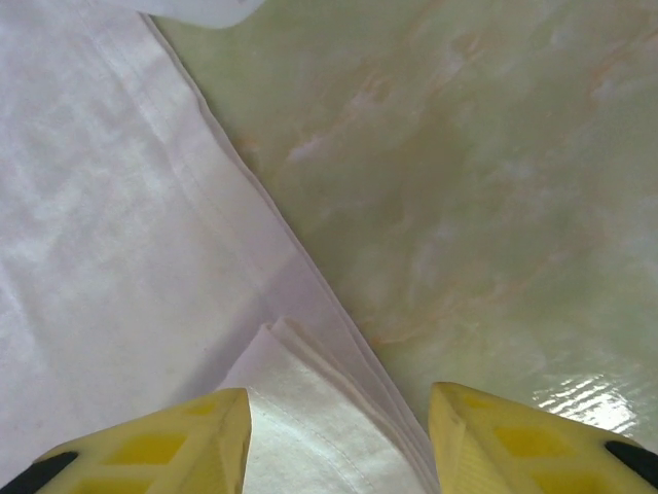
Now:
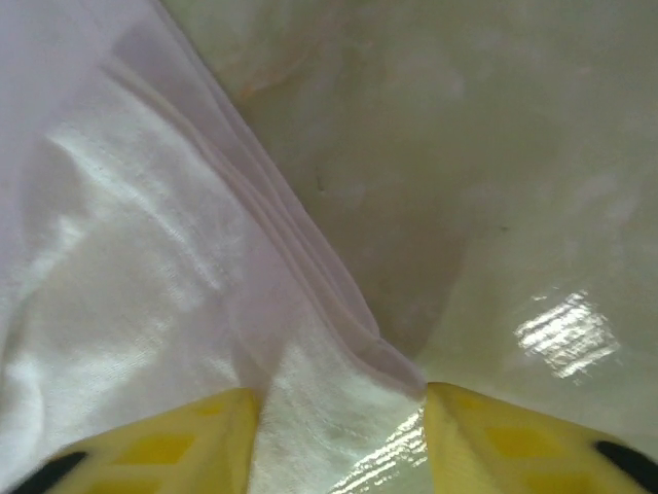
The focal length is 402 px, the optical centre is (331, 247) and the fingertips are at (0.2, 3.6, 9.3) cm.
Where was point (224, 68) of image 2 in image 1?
[361, 324]
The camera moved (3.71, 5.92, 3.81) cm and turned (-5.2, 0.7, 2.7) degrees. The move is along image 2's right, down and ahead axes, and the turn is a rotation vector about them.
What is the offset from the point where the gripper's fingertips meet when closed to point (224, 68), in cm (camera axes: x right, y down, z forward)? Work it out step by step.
In image 1: (361, 324)
Lens distortion: small
Corrected for the turn = (361, 324) rotated by (5.2, -0.7, -2.7) degrees = (358, 285)
Parallax in y = 285 − 68 = 217 px
Pixels from centre = 285 − 247 = 38 px
Depth = (focal length × move down − pixels from centre × move ahead) ÷ parallax = (402 × 5.92 − 38 × 3.81) ÷ 217 = (2379.84 − 144.78) ÷ 217 = 2235.06 ÷ 217 = 10.3 cm
Right of the camera = (x − centre x) × depth ÷ focal length = (224 − 331) × 10.3 ÷ 402 = -2.7 cm
Down from the camera = (y − centre y) × depth ÷ focal length = (68 − 247) × 10.3 ÷ 402 = -4.6 cm
From the fingertips = (right, down, depth) − fingertips = (-2.7, -4.6, 10.3) − (0.2, 3.6, 9.3) = (-2.9, -8.2, 1.0) cm
If I closed now, would that point be between the fingertips? no
